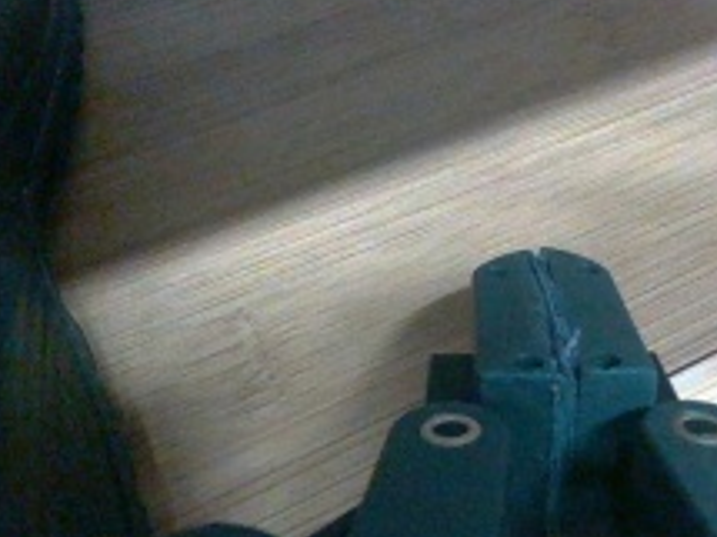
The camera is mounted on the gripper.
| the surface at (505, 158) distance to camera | 14 centimetres. |
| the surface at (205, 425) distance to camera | 12 centimetres. |
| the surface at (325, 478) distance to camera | 11 centimetres. |
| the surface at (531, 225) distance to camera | 13 centimetres. |
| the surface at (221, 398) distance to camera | 12 centimetres. |
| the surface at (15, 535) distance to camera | 9 centimetres. |
